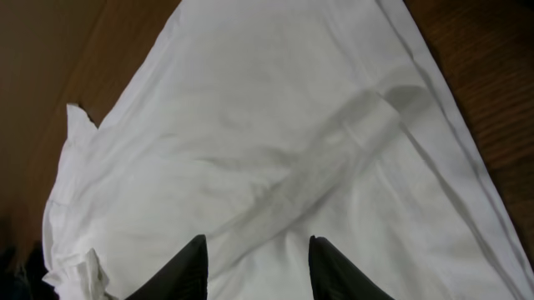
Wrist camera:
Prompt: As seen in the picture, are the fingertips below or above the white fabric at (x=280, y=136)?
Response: below

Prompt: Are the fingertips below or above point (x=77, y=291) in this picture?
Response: above

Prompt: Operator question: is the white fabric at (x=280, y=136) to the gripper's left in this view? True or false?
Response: false

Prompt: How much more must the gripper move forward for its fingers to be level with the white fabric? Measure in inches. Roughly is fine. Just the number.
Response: 5

